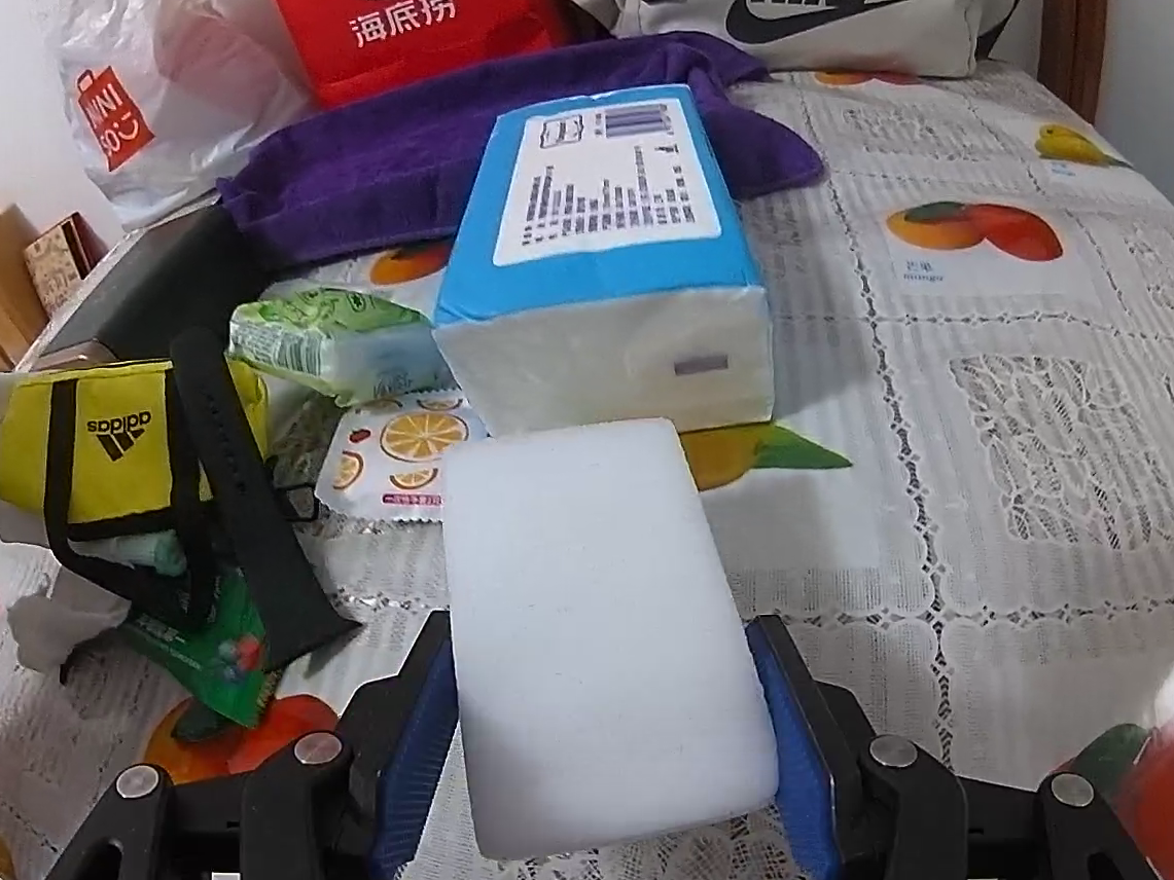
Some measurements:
- If I'm looking through this camera, how far away is the strap at (149, 590)?
- around 16 cm
- If I'm looking through this camera, how far away is the white sponge at (606, 683)?
- around 10 cm
- If I'm looking through this camera, how far away is the cloth at (332, 195)?
- around 29 cm
- Do you know how wide the white sponge at (606, 683) is?
- around 5 cm
